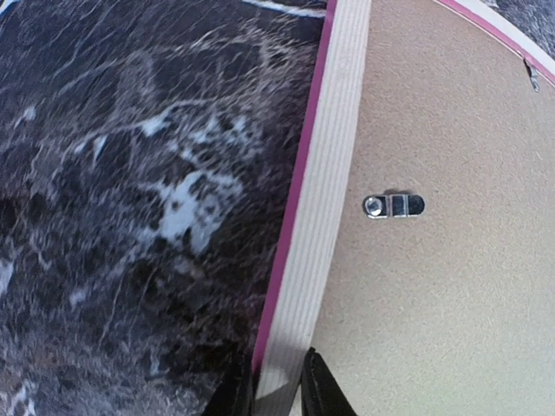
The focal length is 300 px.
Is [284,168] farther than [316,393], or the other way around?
[284,168]

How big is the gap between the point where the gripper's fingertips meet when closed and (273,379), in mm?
5

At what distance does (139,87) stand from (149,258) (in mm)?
65

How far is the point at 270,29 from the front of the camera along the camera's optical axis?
0.355 feet

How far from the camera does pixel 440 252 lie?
10.8 centimetres

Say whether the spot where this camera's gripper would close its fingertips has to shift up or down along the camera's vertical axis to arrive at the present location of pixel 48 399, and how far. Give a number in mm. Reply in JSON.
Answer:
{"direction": "down", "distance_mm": 35}

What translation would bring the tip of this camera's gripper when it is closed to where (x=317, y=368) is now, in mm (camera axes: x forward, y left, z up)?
(-14, -12, 7)

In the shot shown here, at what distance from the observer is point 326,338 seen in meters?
0.101

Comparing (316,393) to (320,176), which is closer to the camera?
(316,393)

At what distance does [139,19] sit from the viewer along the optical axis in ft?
0.332

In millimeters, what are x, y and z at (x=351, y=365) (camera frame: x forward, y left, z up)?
(102, -32, -61)

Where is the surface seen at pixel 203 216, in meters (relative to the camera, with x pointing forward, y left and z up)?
(0.104, 0.024, -0.002)

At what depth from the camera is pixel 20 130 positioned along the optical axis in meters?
0.094

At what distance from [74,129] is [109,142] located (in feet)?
0.060

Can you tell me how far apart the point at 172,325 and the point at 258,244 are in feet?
0.148

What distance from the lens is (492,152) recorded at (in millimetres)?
113

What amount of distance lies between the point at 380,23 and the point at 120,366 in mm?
183

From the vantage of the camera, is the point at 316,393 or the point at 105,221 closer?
the point at 316,393

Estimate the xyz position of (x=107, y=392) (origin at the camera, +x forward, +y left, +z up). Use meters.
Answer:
(0.097, 0.069, -0.078)

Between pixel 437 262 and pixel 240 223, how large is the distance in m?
0.081

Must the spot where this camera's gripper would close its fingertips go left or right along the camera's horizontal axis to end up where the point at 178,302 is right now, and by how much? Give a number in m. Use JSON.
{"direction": "left", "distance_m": 0.036}

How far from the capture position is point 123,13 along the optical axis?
0.100m

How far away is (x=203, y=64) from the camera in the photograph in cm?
10.5

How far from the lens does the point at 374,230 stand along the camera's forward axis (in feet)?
0.341

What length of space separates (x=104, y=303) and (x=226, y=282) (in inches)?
1.94
